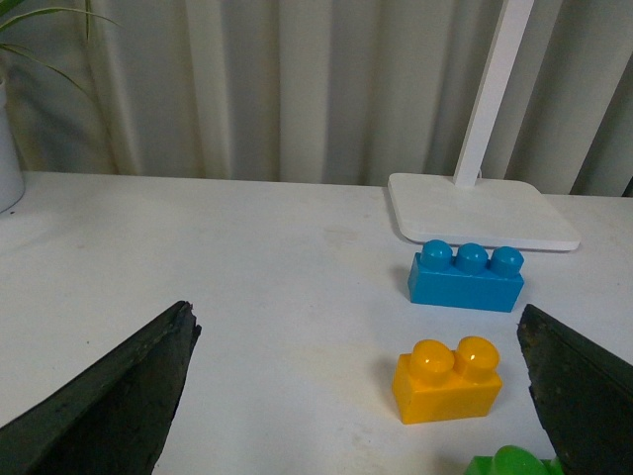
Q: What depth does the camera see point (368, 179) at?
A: 67.3 cm
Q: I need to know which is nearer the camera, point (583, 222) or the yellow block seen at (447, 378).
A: the yellow block seen at (447, 378)
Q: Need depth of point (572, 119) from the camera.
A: 56.7 cm
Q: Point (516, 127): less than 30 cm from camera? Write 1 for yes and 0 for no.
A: 0
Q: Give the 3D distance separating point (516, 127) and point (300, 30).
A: 33.9 cm
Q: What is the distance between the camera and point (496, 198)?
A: 54.5 cm
